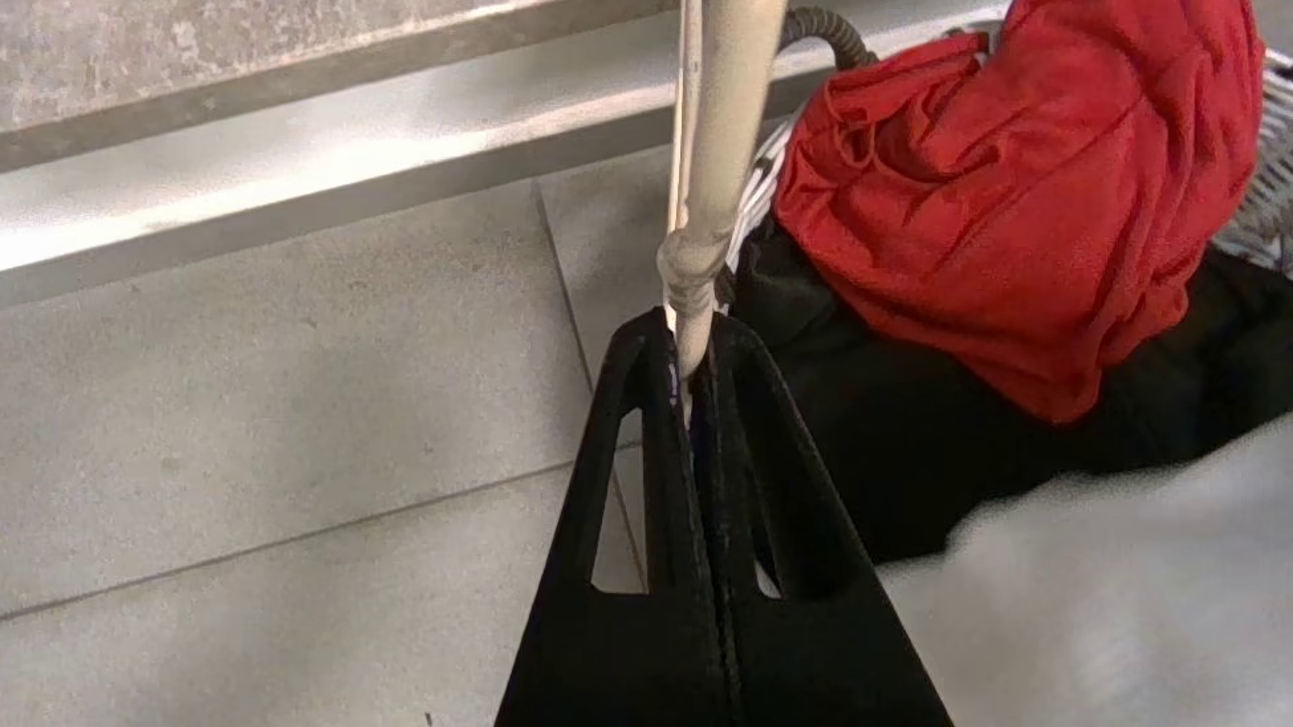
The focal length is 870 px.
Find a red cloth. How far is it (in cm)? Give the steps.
Pixel: (1013, 186)
Endpoints: (857, 311), (1261, 46)
Size in pixels = √((1261 - 857)² + (311 - 46)²) = 483 px
Real size ≈ 19.7 cm
Distance = focal length · real size / size in pixels = 870 · 19.7 / 483 = 35.5 cm
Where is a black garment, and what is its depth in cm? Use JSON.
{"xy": [931, 447], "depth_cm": 37.9}
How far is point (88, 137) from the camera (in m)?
0.466
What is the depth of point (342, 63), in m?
0.463
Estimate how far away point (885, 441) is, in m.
0.379
